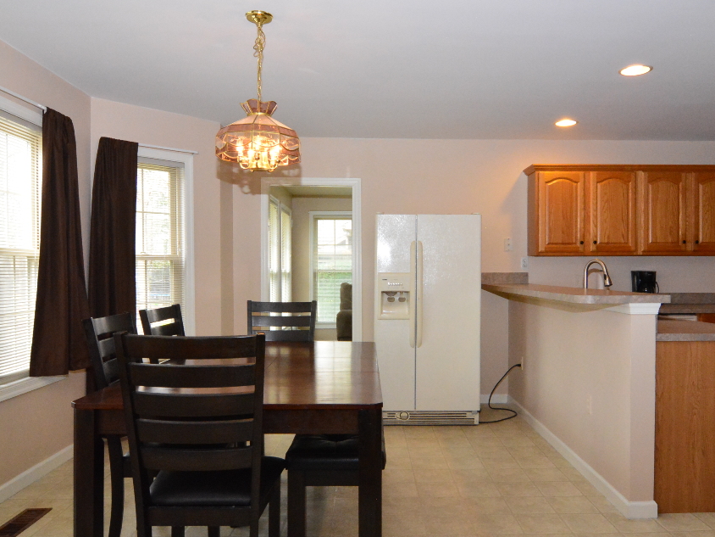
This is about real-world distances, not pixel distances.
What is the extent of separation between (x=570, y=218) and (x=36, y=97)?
386 cm

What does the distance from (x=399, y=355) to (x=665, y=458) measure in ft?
6.89

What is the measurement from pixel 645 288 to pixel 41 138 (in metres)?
4.62

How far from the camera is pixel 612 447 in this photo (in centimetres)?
285

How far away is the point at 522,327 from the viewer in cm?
457

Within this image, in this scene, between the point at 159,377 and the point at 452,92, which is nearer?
the point at 159,377

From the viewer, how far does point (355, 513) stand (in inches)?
110

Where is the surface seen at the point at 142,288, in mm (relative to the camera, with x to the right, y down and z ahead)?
(-1556, 144, 4305)

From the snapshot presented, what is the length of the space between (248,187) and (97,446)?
3.30 m

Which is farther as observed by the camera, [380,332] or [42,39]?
[380,332]

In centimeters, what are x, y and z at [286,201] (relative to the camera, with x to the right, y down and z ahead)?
(-97, -93, 816)

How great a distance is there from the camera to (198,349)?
1.78m

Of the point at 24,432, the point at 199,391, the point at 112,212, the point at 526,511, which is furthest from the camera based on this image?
the point at 112,212

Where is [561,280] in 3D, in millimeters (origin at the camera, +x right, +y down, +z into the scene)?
(1806, 106, 5013)

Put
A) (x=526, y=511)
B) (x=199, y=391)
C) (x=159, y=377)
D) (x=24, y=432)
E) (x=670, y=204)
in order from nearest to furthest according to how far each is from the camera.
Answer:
(x=159, y=377) → (x=199, y=391) → (x=526, y=511) → (x=24, y=432) → (x=670, y=204)

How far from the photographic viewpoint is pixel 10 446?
313 centimetres

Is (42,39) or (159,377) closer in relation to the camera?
(159,377)

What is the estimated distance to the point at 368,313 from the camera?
16.6 feet

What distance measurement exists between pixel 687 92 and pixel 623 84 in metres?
0.50

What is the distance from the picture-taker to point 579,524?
260cm

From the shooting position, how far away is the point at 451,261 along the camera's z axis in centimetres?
441

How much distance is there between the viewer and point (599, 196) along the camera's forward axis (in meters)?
4.69

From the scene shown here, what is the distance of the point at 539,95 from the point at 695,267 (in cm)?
251
